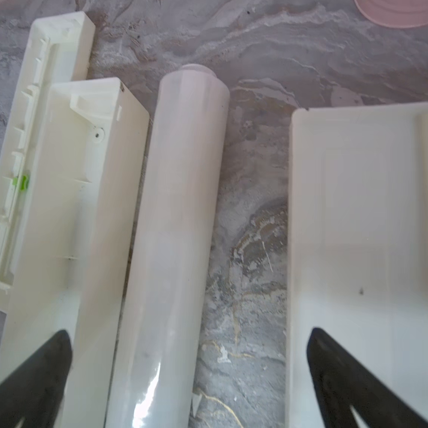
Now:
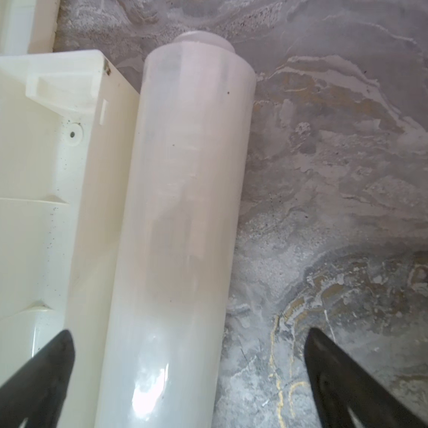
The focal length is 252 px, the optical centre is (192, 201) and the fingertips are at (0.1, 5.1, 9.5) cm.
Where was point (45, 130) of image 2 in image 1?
[79, 132]
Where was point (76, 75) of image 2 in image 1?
[102, 93]
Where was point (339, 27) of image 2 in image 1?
[270, 60]
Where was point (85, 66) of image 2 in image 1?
[108, 88]
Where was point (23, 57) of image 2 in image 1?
[69, 83]
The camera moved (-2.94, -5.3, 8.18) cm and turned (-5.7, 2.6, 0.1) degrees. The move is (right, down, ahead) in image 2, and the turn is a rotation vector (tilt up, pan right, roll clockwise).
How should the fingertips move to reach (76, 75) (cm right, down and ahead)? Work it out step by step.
Match in image 1: (102, 93)
Lens distortion: small, but non-square pixels can throw off triangulation
Depth ≈ 15.0 cm
Right of the camera ≈ -6.9 cm
Down from the camera ≈ -7.0 cm
Offset = (right, down, depth) − fingertips = (-6.9, -7.0, 15.0) − (0.1, 5.1, 9.5) = (-7.0, -12.1, 5.5) cm
Between the fingers? no
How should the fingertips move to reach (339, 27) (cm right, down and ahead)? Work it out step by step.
Match in image 1: (270, 60)
Lens distortion: small
Corrected for the turn = (270, 60) rotated by (5.7, -2.6, -0.1) degrees = (262, 27)
Shift in x = 262 − 339 = -77 px
Pixels from centre = 262 − 192 = 70 px
Depth = (focal length × move right − pixels from centre × move ahead) ÷ shift = (252 × (-2.94) − 70 × 8.18) ÷ (-77) = (-740.88 − 572.6) ÷ (-77) = -1313.48 ÷ (-77) = 17.1 cm
Right of the camera ≈ 10.1 cm
Down from the camera ≈ -11.1 cm
Offset = (right, down, depth) − fingertips = (10.1, -11.1, 17.1) − (0.1, 5.1, 9.5) = (10.0, -16.2, 7.6) cm
Between the fingers? no
